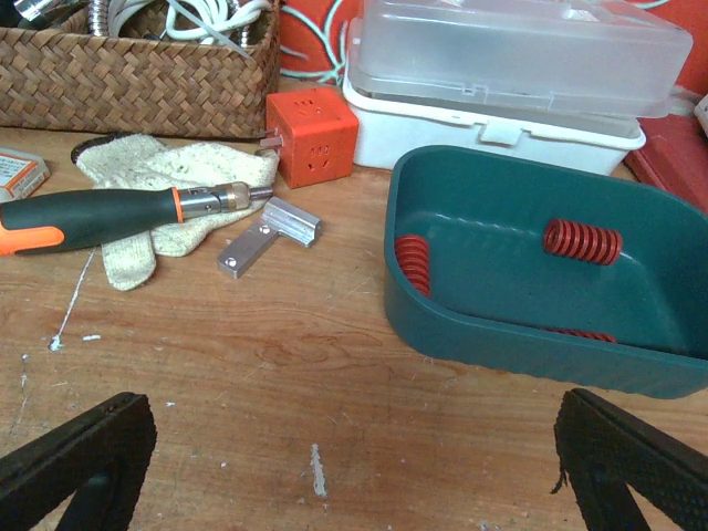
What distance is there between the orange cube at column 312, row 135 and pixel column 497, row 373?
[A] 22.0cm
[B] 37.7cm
[A] 22.0cm
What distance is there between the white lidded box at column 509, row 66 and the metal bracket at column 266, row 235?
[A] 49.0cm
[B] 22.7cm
[B] 22.7cm
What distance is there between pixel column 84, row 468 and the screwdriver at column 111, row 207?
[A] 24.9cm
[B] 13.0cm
[A] 24.9cm
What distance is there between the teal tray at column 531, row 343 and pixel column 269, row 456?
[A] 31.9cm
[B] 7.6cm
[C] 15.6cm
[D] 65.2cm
[C] 15.6cm
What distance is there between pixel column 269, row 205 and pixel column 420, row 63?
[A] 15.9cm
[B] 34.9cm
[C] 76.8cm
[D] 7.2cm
[A] 15.9cm
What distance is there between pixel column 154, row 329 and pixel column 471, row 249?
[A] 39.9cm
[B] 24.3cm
[B] 24.3cm
